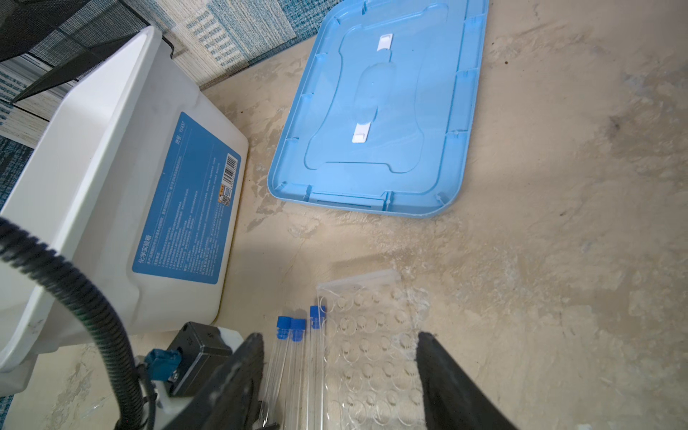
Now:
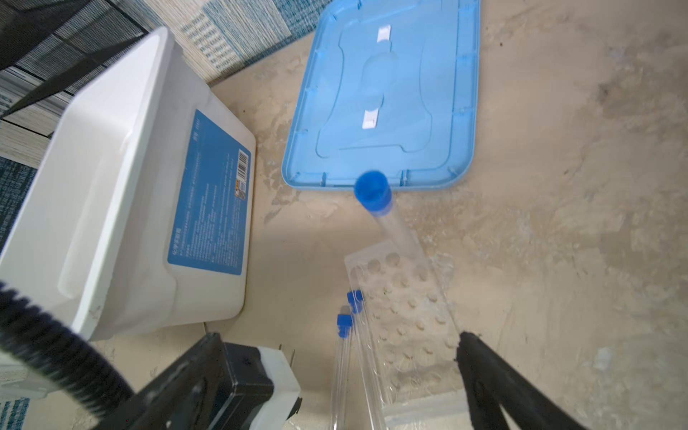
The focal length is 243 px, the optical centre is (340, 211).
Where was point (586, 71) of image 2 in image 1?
[597, 100]
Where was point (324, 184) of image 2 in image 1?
[307, 197]
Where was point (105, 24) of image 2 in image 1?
[113, 16]
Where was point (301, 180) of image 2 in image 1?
[286, 191]
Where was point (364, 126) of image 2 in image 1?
[354, 140]
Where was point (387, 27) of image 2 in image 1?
[389, 35]
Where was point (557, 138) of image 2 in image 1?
[556, 174]
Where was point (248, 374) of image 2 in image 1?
moved
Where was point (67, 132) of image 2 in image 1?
[60, 125]
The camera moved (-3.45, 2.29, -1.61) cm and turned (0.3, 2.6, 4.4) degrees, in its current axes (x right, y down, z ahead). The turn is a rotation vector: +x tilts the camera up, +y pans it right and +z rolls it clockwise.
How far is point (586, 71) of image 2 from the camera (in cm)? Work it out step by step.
Match in image 1: (597, 100)
Lens distortion: small, but non-square pixels can throw off triangulation
Depth: about 23.8 cm
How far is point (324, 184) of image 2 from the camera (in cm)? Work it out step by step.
Match in image 1: (307, 197)
Lens distortion: small
With the camera's turn undone = (307, 197) rotated by (-0.3, -2.6, -4.4) degrees = (295, 201)
Disparity in x = 295 - 324 = -29 px
Pixels from centre = 295 - 340 = -45 px
Depth = (focal length * move right - pixels from centre * move ahead) / disparity = (243 * (-3.45) - (-45) * (-1.61)) / (-29) = (-838.35 - 72.45) / (-29) = -910.8 / (-29) = 31.4 cm
